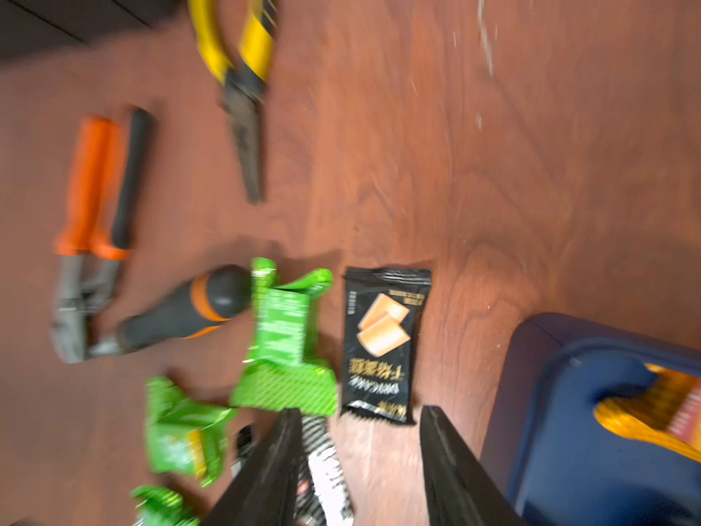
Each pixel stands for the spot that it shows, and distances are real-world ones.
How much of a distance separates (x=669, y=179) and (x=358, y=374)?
0.19m

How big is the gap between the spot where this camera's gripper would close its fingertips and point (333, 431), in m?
0.12

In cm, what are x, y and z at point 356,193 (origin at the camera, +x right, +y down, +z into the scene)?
(0.4, -4.2, 19.1)

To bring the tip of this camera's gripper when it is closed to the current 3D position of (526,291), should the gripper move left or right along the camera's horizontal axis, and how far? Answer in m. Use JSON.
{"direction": "right", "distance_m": 0.094}

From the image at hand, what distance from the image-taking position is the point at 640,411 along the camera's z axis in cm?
12.9

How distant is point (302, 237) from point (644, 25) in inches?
8.58

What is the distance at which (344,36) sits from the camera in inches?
7.56

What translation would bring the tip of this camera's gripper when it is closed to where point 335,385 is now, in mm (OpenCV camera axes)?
(-14, 20, 86)

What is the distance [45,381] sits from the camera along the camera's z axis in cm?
28.3

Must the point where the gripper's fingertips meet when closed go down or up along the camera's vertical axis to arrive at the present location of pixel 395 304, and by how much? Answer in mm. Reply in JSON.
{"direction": "up", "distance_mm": 27}

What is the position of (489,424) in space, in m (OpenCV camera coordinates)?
(0.079, 0.085, 0.164)

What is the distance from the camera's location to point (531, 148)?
160 millimetres

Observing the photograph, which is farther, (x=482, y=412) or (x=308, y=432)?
(x=308, y=432)

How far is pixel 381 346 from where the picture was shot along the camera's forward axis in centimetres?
17.4

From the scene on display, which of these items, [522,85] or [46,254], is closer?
[522,85]

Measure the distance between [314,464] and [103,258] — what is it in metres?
0.22

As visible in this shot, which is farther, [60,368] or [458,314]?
[60,368]

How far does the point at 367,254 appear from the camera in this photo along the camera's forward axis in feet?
0.62

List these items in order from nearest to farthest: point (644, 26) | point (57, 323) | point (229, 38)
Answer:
1. point (644, 26)
2. point (229, 38)
3. point (57, 323)

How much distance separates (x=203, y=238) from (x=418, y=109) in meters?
0.17

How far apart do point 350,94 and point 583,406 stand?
216 mm

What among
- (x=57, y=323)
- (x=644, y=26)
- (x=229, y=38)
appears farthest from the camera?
(x=57, y=323)

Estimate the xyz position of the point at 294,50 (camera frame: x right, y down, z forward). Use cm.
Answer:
(-3.8, -13.6, 20.3)

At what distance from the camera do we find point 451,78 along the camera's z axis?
17.2cm

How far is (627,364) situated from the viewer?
14.3 centimetres

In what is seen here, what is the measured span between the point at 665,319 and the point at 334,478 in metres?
0.21

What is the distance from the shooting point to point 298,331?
18.5 cm
